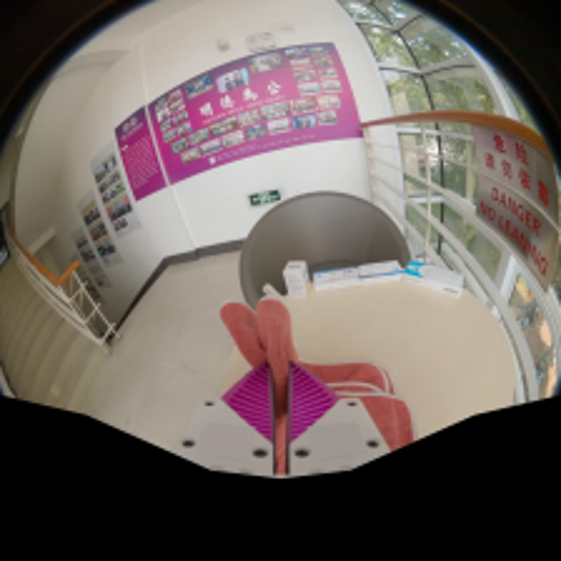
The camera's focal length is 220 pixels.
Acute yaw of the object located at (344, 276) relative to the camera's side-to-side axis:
7 degrees
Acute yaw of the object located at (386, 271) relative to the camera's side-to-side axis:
6 degrees
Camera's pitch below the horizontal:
34 degrees
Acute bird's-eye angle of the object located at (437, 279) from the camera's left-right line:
38 degrees
